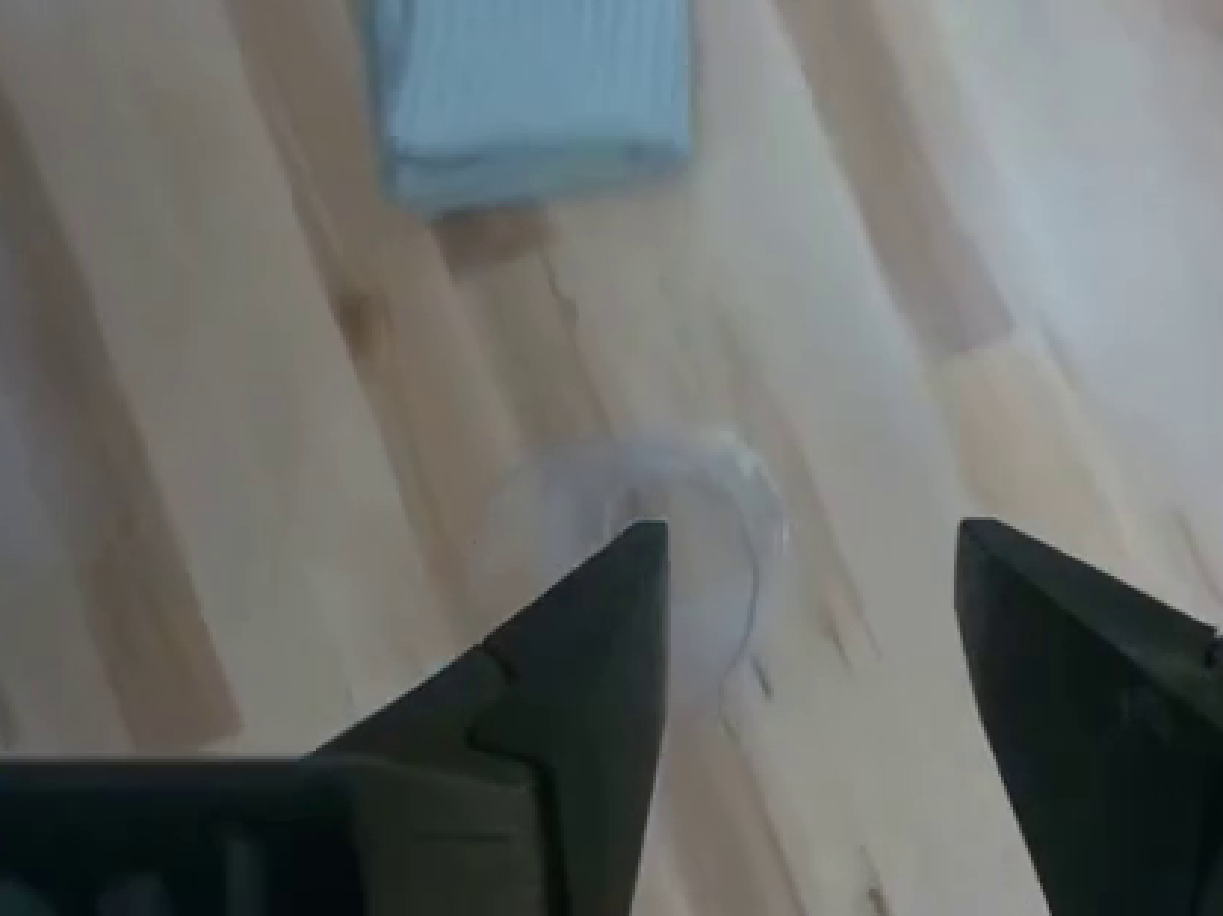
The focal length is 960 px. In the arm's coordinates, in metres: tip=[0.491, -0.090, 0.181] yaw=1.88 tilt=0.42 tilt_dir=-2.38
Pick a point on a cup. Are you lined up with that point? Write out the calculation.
Cup: pixel (719, 545)
Spot straight below the gripper: (873, 459)
Offset right in the picture ≈ -0.049 m
Offset up in the picture ≈ -0.027 m
Picture right, in the arm's axes = (cos(yaw), sin(yaw)) = (cos(1.88), sin(1.88)) = (-0.304, 0.953)
Picture up, in the arm's axes = (-sin(yaw), cos(yaw)) = (-0.953, -0.304)
Move = offset right × picture right + offset up × picture up = -0.049 × (-0.304, 0.953) + (-0.027) × (-0.953, -0.304) = (0.041, -0.038) m
New position = tip + move = (0.491, -0.090) + (0.041, -0.038) = (0.532, -0.128) m
Distance to move = √(0.041² + (-0.038)²) = 0.056 m
Lined up (within 0.02 m)? 0.056 ≥ 0.02, so no
